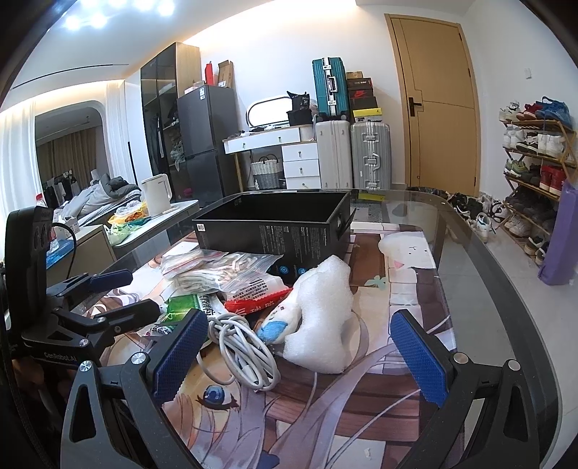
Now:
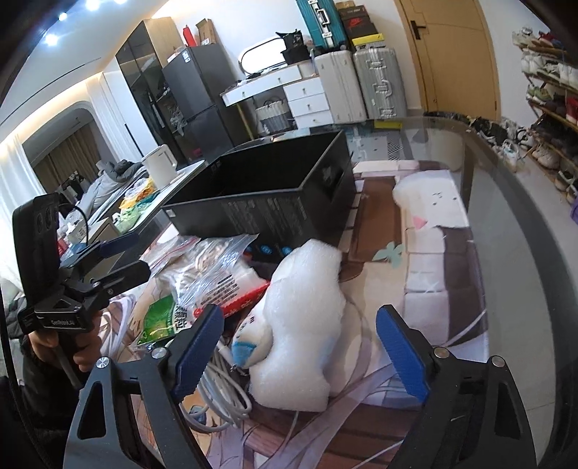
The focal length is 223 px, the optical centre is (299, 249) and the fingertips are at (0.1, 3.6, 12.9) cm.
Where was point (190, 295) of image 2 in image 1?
[230, 286]
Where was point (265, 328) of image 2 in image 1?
[294, 313]
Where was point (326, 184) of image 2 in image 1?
[337, 228]
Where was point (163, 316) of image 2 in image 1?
[190, 305]
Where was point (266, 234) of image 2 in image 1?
[289, 256]
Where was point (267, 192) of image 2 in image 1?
[300, 222]
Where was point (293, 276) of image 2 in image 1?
[320, 277]
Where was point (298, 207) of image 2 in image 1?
[323, 236]
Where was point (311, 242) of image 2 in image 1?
[332, 257]
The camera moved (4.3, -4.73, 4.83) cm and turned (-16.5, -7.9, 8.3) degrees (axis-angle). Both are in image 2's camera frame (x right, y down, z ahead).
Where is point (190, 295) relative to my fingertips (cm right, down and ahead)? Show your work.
In image 1: (230, 286)
Lens distortion: too large to triangulate
Depth by eye ≈ 13.4 cm
Right of the camera ≈ -7.3 cm
Down from the camera ≈ 3.1 cm
From the fingertips = (right, down, depth) - fingertips = (-7.3, 3.1, 13.4) - (0.1, 3.6, 12.9) = (-7.4, -0.5, 0.5) cm
Would the fingertips close on that exact spot? no
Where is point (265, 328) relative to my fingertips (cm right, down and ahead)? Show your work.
In image 1: (294, 313)
Lens distortion: small
Without the rotation = (294, 313) rotated by (16.5, 7.9, -8.3) degrees = (329, 245)
Disparity in y = 245 - 328 = -83 px
Pixels from centre = 245 - 249 = -4 px
Depth = (focal length * move down - pixels from centre * move ahead) / disparity = (223 * (-4.73) - (-4) * 4.83) / (-83) = (-1054.79 - (-19.32)) / (-83) = -1035.47 / (-83) = 12.5 cm
Right of the camera ≈ -2.0 cm
Down from the camera ≈ 4.6 cm
From the fingertips = (right, down, depth) - fingertips = (-2.0, 4.6, 12.5) - (0.1, 3.6, 12.9) = (-2.1, 1.0, -0.4) cm
Would the fingertips close on that exact spot? maybe
